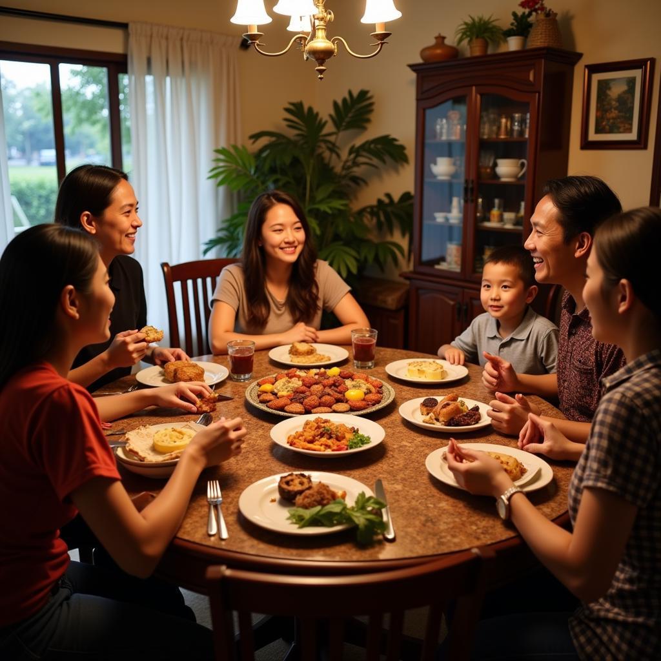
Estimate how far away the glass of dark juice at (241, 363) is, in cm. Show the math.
Edge pixels: (241, 339), (241, 381)
Actual size ≈ 13.6 cm
Size in pixels = 381 - 339 = 42 px
Focal length ≈ 680 px
Distance = focal length × actual size / size in pixels = 680 × 13.6 / 42 = 220.2 cm
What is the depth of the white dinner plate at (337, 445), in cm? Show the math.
Edge pixels: (269, 435), (385, 435)
Actual size ≈ 29.2 cm
Size in pixels = 385 - 269 = 116 px
Distance = focal length × actual size / size in pixels = 680 × 29.2 / 116 = 171.2 cm
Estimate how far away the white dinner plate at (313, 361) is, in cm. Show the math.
Edge pixels: (268, 358), (349, 353)
Actual size ≈ 28.9 cm
Size in pixels = √((349 - 268)² + (358 - 353)²) = 81 px
Distance = focal length × actual size / size in pixels = 680 × 28.9 / 81 = 242.6 cm
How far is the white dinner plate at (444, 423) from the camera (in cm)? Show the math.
Edge pixels: (398, 412), (488, 407)
Actual size ≈ 24.1 cm
Size in pixels = √((488 - 398)² + (412 - 407)²) = 90 px
Distance = focal length × actual size / size in pixels = 680 × 24.1 / 90 = 182.1 cm
